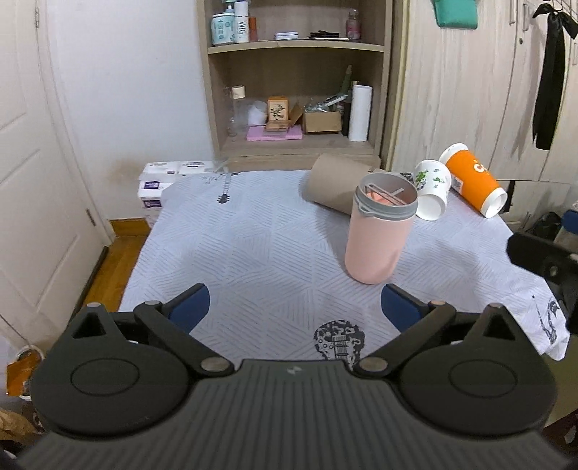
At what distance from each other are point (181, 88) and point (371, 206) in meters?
1.02

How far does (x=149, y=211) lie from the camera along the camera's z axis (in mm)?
924

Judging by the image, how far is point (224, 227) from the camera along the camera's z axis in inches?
14.53

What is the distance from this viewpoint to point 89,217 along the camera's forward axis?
116.2 centimetres

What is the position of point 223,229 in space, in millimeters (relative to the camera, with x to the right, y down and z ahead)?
(-96, 7, 367)

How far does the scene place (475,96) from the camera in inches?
22.71

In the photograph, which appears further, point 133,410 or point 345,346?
point 345,346

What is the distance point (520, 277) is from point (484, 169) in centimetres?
20.4

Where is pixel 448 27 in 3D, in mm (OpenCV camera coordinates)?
(397, -501, 459)

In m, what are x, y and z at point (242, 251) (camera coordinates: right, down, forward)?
(-0.063, 0.033, 0.335)

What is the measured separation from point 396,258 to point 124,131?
4.077ft

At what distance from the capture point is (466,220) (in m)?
0.38

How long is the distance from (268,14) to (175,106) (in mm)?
533

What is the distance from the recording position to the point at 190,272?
0.31 meters

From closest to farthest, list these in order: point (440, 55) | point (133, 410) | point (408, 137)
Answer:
point (133, 410)
point (440, 55)
point (408, 137)

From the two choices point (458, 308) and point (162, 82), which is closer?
point (458, 308)

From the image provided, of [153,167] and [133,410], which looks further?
[153,167]

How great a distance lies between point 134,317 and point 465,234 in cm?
42.8

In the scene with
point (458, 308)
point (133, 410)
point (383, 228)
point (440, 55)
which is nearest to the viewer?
point (133, 410)

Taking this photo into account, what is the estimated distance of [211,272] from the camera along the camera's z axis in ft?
1.01

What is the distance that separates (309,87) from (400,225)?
2.724 feet

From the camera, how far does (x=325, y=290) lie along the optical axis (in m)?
0.29

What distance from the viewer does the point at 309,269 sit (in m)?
0.31
